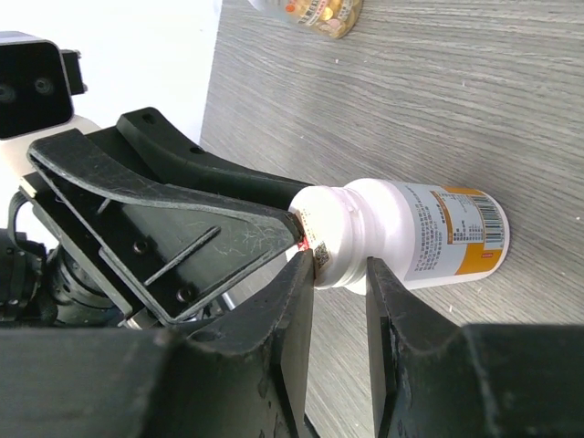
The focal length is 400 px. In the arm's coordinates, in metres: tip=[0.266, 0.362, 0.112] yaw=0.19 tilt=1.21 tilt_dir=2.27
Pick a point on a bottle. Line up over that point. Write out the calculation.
Bottle: at (431, 228)
Going straight down, the gripper lands at: (338, 264)
Gap right in the picture ≈ 0.016 m
Gap up in the picture ≈ 0.014 m
Picture right, in the arm's axes = (cos(yaw), sin(yaw)) = (cos(0.19), sin(0.19)) = (0.982, 0.189)
Picture up, in the arm's axes = (-sin(yaw), cos(yaw)) = (-0.189, 0.982)
Move = gap right × picture right + gap up × picture up = 0.016 × (0.982, 0.189) + 0.014 × (-0.189, 0.982) = (0.013, 0.017) m
Target = tip + move = (0.266, 0.362) + (0.013, 0.017) = (0.279, 0.379) m
Distance to move = √(0.013² + 0.017²) = 0.021 m
Lined up to begin with (within 0.02 m)? 0.021 ≥ 0.02, so no
